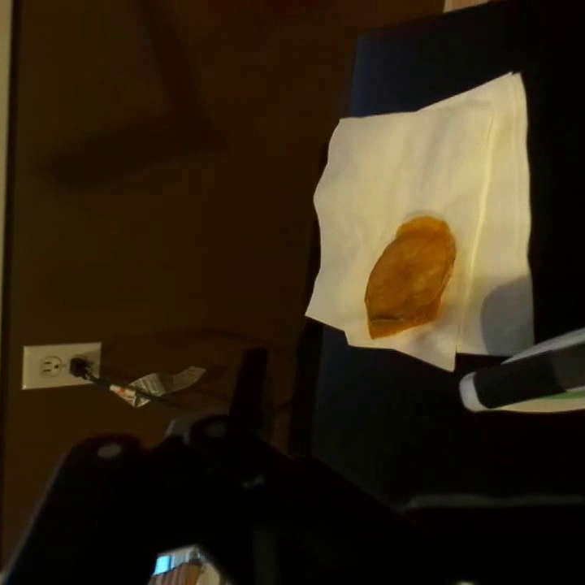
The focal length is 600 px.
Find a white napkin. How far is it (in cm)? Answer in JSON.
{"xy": [418, 163], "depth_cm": 41.5}
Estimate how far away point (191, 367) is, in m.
1.057
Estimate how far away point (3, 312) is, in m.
0.893
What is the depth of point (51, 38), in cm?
85.1
